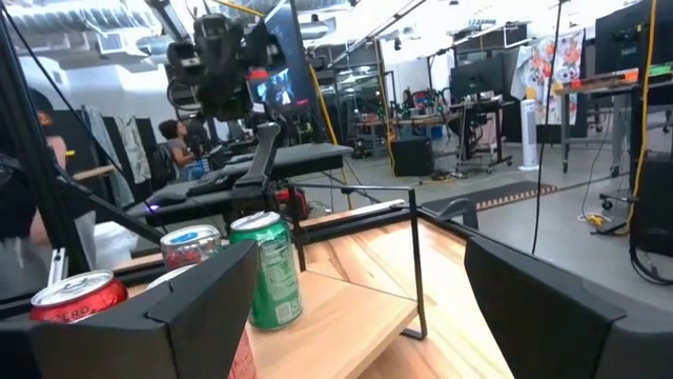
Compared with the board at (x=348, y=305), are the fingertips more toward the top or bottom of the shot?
top

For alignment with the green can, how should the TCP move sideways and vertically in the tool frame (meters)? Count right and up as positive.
[-0.081, -0.148]

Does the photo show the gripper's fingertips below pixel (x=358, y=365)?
no

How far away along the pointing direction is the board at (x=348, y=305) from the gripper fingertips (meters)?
0.238

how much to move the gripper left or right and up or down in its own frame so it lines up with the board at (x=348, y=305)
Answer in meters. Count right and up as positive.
[0.005, -0.216]

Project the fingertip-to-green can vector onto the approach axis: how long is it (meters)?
0.212

